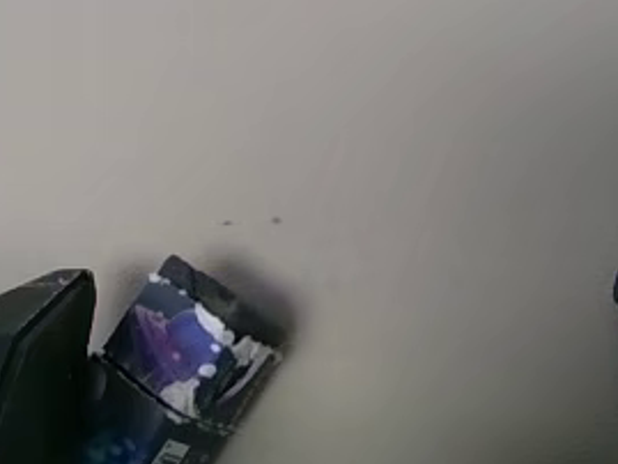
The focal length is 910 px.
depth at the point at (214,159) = 12.9cm
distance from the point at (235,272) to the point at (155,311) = 1.6cm
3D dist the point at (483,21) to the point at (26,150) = 6.9cm
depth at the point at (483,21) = 12.9cm
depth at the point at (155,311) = 11.3cm
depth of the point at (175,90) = 13.2cm
